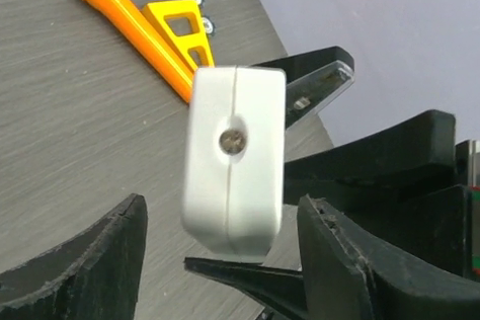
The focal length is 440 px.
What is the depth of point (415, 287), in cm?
7.0
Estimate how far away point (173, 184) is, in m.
0.545
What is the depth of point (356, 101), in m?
0.813
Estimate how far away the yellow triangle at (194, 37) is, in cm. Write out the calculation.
Physical size ≈ 10.6 cm
Opposite edges: (163, 1), (213, 59)
Size in pixels = √((213 - 163)² + (59 - 1)²) = 77 px
Distance = focal length · physical size / size in pixels = 440 · 10.6 / 77 = 60.6 cm
